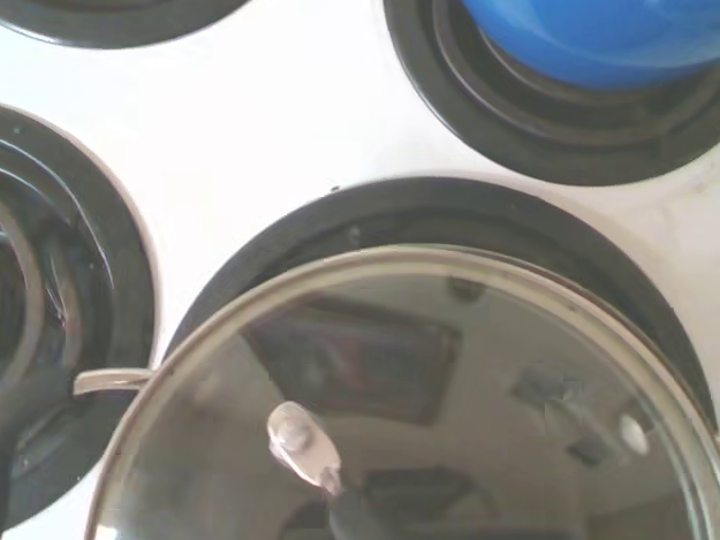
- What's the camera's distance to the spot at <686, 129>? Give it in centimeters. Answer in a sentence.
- From where the picture was taken, the spot at <686, 129> is about 32.8 centimeters away.
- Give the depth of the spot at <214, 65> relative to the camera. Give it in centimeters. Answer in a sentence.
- The camera is separated from the spot at <214, 65> by 32.2 centimeters.
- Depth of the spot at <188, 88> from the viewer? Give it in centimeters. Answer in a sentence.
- In camera coordinates, the spot at <188, 88> has a depth of 32.0 centimeters.
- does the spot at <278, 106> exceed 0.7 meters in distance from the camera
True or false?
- False.
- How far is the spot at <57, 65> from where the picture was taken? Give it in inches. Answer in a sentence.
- Measured from the camera, the spot at <57, 65> is 12.5 inches away.
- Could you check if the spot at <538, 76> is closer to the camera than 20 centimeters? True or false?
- False.
